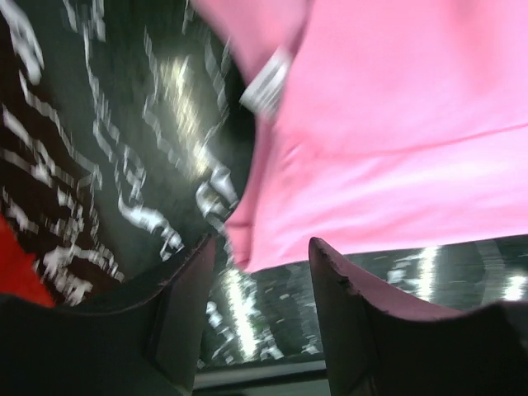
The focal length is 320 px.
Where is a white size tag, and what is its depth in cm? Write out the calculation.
Location: (261, 96)
Edge pixels: (253, 111), (290, 59)
Size in pixels = √((290 - 253)² + (111 - 59)²) = 64 px
True size ≈ 3.6 cm
Distance from the camera = focal length × true size / size in pixels = 320 × 3.6 / 64 = 18.0 cm
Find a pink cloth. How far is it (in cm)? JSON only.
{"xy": [400, 142], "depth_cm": 19.9}
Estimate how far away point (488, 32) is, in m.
0.169
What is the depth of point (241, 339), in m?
0.296
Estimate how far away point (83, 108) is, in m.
0.188
